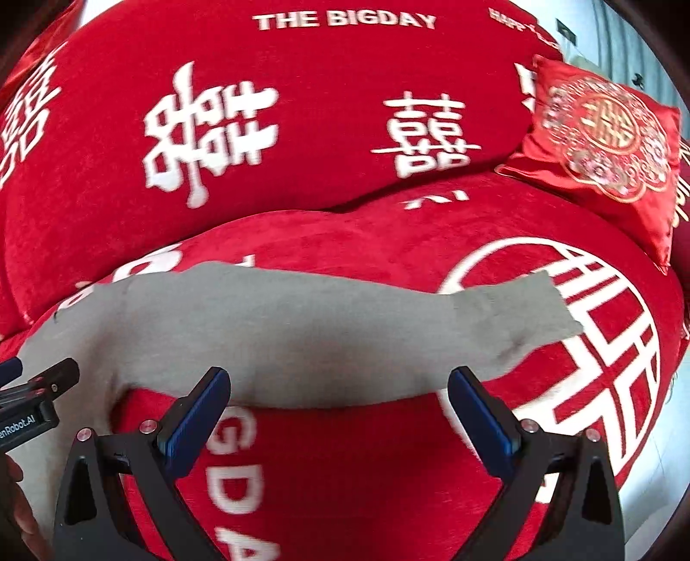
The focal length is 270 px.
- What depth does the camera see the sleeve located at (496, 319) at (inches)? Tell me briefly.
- Somewhere near 6.8 inches.
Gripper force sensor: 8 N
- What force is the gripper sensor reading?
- 8 N
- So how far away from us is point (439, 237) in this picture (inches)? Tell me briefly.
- Roughly 9.9 inches.
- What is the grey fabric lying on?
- The red sofa seat
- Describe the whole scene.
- A red sofa with white lettering and Chinese characters fills most of the view, with a grey garment lying across it. A shiny red cushion with a round decorative pattern sits at the right. Dark gripper fingers with blue pads reach in from the bottom, and part of another black device shows at the left edge.
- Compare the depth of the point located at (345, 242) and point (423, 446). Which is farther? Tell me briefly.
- The point located at (345, 242), it's more distant.
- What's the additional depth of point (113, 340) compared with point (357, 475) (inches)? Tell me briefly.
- Something like 2.2 inches.
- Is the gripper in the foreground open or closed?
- Open
